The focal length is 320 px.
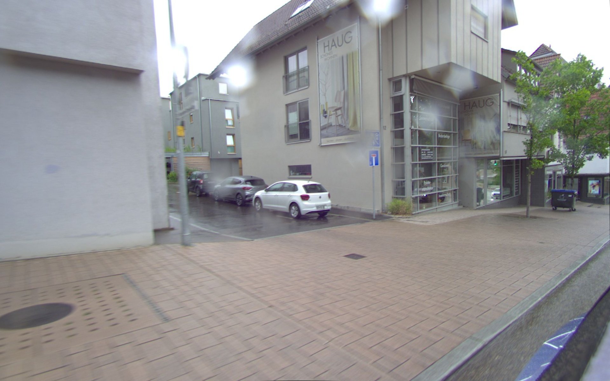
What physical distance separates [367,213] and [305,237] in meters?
5.72

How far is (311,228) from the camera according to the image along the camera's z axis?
32.6 feet

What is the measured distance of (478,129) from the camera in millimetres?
16867

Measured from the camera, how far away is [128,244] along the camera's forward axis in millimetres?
6417

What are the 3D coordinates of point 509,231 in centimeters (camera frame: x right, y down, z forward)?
(665, 138, 1006)

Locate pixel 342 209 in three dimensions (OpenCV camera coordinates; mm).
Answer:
(1899, 999, 14590)

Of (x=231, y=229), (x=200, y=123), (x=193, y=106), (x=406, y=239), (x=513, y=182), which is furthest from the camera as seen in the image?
(x=200, y=123)

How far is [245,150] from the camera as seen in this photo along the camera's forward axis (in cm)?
2175

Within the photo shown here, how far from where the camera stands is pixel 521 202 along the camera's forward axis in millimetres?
22966

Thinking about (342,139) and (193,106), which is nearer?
(193,106)

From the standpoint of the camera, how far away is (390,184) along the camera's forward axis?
14122mm

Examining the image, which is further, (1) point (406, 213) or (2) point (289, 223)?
(1) point (406, 213)

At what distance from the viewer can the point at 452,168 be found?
1642 centimetres

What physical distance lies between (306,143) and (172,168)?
20.4 meters

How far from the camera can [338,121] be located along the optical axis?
15039 mm

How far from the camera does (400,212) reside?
44.6 feet

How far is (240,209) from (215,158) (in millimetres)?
21187

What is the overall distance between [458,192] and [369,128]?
305 inches

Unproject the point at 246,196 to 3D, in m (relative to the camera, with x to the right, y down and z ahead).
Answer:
(-2.74, 0.46, 15.82)

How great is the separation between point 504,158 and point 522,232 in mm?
12126

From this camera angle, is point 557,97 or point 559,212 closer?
point 557,97

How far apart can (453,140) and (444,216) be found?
4972 millimetres

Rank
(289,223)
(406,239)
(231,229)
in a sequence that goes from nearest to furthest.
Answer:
(406,239)
(231,229)
(289,223)
